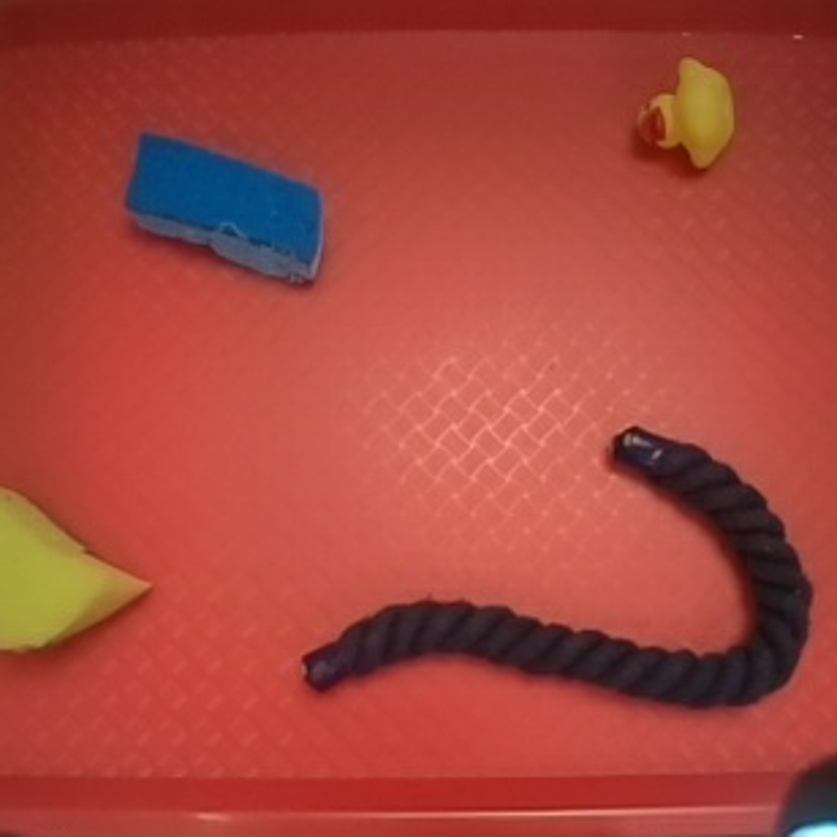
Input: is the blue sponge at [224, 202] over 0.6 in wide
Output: yes
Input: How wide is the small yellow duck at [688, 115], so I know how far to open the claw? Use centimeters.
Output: roughly 2.7 cm
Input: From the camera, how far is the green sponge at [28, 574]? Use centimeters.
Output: roughly 26.1 cm
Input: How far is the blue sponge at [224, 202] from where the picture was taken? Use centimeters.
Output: roughly 28.4 cm
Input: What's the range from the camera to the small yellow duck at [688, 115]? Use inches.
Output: roughly 11.6 in
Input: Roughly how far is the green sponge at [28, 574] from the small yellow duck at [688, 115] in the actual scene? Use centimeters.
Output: roughly 25.6 cm
